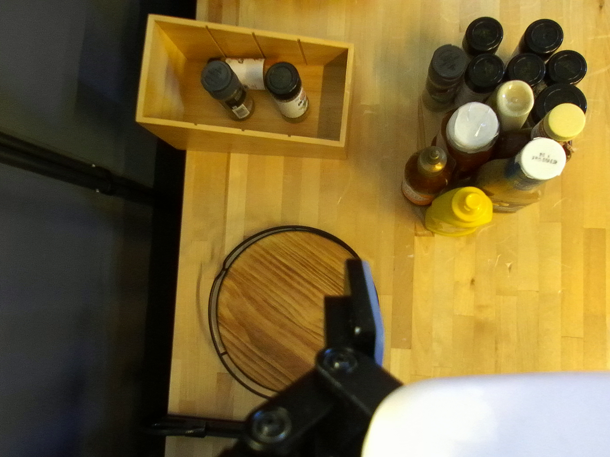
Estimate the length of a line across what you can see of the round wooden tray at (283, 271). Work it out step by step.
True size: about 24.0 cm
Opposite edges: (240, 382), (303, 226)
Size in pixels = sqrt((303 - 240)^2 + (382 - 226)^2) = 168 px
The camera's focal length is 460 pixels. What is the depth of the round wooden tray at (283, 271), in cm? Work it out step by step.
Depth = focal length * true size / size in pixels = 460 * 24.0 / 168 = 65.7 cm
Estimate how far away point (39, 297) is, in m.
0.634
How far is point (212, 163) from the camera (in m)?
0.710
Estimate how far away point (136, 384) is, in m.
0.866
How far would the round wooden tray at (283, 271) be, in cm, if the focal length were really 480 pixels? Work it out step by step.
Depth = focal length * true size / size in pixels = 480 * 24.0 / 168 = 68.6 cm
